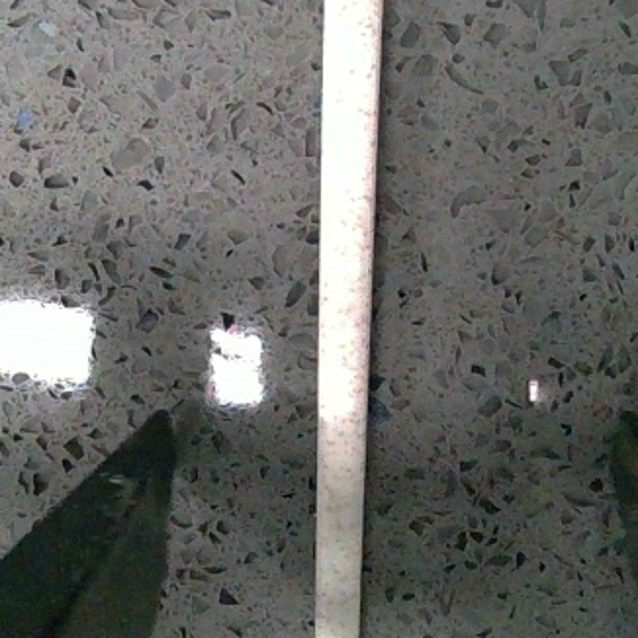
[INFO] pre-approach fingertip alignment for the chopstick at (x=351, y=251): 0 cm to the left, then 2 cm up
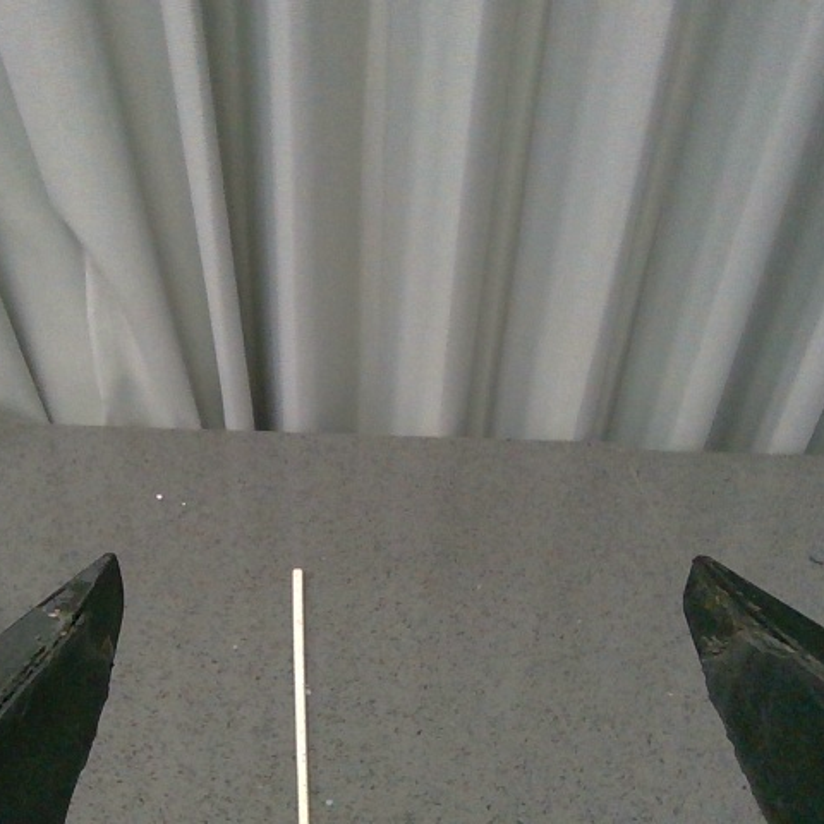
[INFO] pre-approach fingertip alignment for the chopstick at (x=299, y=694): 3 cm to the left, then 28 cm down
